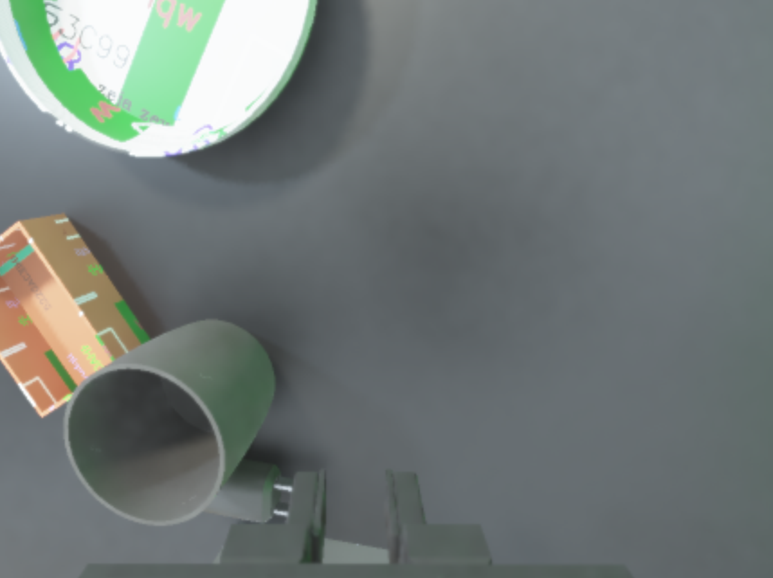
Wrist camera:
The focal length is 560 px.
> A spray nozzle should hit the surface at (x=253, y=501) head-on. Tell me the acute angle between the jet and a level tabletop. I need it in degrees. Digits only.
87
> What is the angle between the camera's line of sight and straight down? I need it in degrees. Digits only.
17
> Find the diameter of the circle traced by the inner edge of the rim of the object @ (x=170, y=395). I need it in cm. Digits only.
5.8
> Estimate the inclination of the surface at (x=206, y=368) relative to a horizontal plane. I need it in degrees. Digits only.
89
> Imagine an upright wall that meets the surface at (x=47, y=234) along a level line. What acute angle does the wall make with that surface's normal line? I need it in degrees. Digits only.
90
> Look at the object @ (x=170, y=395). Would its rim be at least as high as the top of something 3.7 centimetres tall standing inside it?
Yes
